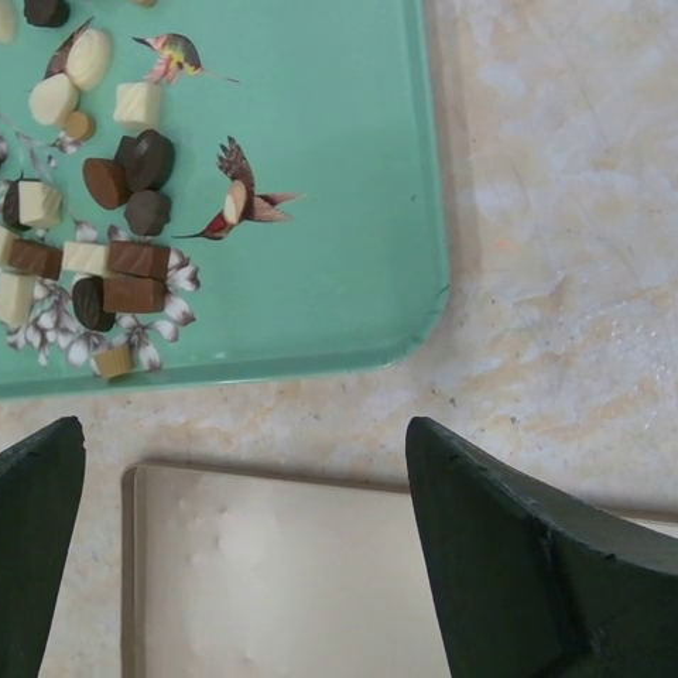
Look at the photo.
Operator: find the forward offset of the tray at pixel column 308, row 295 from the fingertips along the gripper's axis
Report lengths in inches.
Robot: roughly 6.1in
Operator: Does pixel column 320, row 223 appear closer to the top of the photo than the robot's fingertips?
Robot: yes
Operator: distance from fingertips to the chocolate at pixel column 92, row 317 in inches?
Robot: roughly 10.0in
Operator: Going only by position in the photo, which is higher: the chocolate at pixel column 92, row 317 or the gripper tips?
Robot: the chocolate at pixel column 92, row 317
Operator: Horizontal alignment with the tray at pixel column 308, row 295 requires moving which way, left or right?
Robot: right
